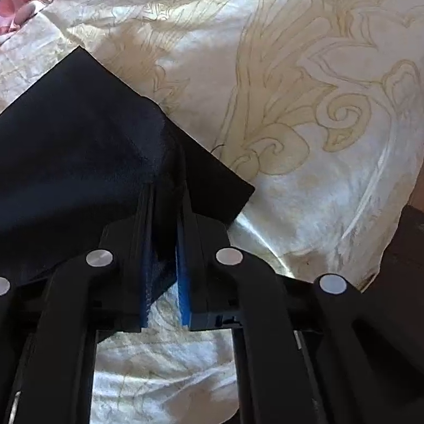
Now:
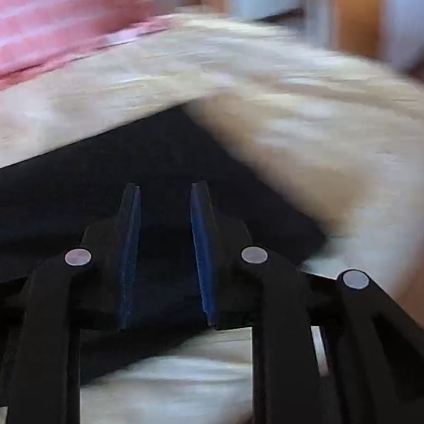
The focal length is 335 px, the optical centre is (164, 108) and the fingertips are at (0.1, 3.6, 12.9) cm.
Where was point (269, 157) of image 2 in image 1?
[177, 85]
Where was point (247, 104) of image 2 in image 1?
[155, 27]
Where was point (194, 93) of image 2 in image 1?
[103, 33]
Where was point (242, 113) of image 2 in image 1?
[150, 39]
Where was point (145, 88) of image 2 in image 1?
[61, 46]
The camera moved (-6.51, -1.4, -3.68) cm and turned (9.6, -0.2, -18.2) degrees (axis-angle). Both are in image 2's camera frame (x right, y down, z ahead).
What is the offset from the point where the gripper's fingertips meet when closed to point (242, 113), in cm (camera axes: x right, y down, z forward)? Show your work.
Match in image 1: (150, 39)
Lens distortion: small
With the camera's turn undone = (150, 39) rotated by (-9.6, 0.2, 18.2) degrees = (164, 94)
Shift in x = 164 - 242 = -78 px
Pixels from centre = 164 - 164 = 0 px
Depth = (focal length * move right - pixels from centre * move ahead) / shift = (335 * (-6.51) - 0 * (-3.68)) / (-78) = (-2180.85 - 0) / (-78) = -2180.85 / (-78) = 28.0 cm
Right of the camera = (x - centre x) * depth / focal length = (242 - 164) * 28.0 / 335 = 6.5 cm
Down from the camera = (y - centre y) * depth / focal length = (113 - 108) * 28.0 / 335 = 0.4 cm
Offset = (right, down, depth) - fingertips = (6.5, 0.4, 28.0) - (0.1, 3.6, 12.9) = (6.4, -3.2, 15.1) cm
If I closed now, would that point be between the fingertips? no
